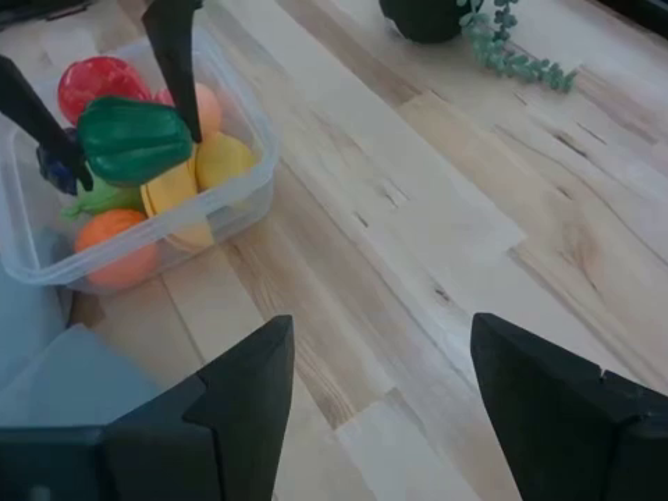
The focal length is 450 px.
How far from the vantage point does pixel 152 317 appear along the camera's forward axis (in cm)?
30.0

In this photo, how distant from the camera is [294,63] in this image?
0.410m

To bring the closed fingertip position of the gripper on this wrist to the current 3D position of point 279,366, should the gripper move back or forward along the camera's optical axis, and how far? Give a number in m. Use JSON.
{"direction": "back", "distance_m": 0.022}

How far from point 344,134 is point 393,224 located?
94mm

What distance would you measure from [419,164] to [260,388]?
0.286m

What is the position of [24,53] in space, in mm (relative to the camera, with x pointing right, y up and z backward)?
(-316, 201, -463)

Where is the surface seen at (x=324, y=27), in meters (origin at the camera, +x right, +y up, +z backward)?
(-0.008, 0.213, -0.431)

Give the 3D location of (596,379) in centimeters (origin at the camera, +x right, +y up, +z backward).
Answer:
(4.1, -2.0, -6.9)

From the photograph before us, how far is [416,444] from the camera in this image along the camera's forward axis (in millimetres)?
244

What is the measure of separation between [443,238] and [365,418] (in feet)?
0.420

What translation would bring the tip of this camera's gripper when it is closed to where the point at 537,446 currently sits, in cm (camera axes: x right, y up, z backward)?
(2.3, -1.4, 3.3)

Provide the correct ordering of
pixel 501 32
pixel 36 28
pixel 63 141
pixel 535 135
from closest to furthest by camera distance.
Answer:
pixel 63 141
pixel 535 135
pixel 501 32
pixel 36 28

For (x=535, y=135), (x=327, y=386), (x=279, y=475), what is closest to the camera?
(x=279, y=475)

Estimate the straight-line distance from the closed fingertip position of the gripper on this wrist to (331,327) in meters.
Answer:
0.177

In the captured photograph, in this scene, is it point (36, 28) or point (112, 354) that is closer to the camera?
point (112, 354)

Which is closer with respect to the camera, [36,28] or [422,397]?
[422,397]

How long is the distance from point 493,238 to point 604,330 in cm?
8.6

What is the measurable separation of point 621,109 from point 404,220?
195 millimetres

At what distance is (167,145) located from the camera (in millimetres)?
233

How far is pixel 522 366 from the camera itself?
8.0 cm

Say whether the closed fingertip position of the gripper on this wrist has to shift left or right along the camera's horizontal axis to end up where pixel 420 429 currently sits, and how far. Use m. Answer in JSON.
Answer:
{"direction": "right", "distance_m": 0.036}

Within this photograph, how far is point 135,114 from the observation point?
231 millimetres

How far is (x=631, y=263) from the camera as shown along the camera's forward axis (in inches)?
11.07

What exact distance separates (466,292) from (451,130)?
0.453 feet

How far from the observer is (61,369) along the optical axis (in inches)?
9.81

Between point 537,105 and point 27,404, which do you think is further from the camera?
point 537,105

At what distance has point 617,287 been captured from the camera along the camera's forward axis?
0.901 ft
